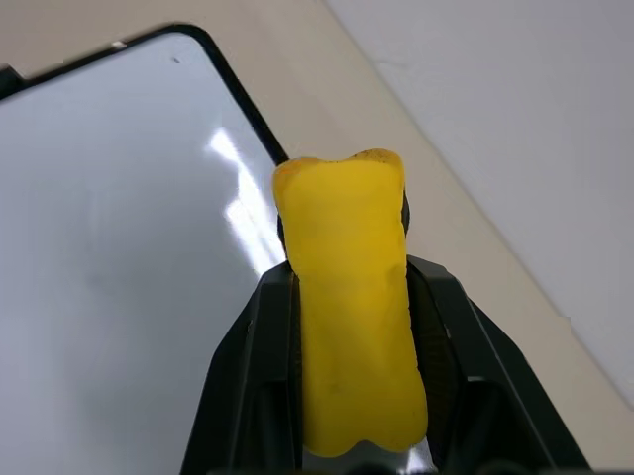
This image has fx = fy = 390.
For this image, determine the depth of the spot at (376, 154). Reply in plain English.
In this image, the depth of the spot at (376, 154) is roughly 9.6 cm.
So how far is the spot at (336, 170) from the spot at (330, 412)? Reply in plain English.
The segment joining the spot at (336, 170) and the spot at (330, 412) has a length of 4.9 cm.
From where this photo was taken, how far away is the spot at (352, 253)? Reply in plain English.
The z-distance from the camera to the spot at (352, 253) is 7.8 cm.
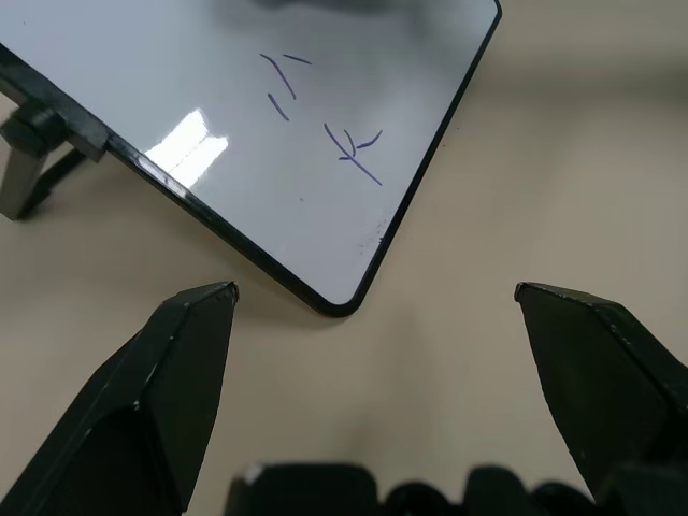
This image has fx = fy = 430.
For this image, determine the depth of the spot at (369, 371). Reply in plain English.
In this image, the depth of the spot at (369, 371) is roughly 14.9 cm.
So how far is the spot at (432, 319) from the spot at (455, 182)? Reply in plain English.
The segment joining the spot at (432, 319) and the spot at (455, 182) has a length of 7.5 cm.
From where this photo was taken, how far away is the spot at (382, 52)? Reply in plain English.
The z-distance from the camera to the spot at (382, 52) is 20.4 cm.
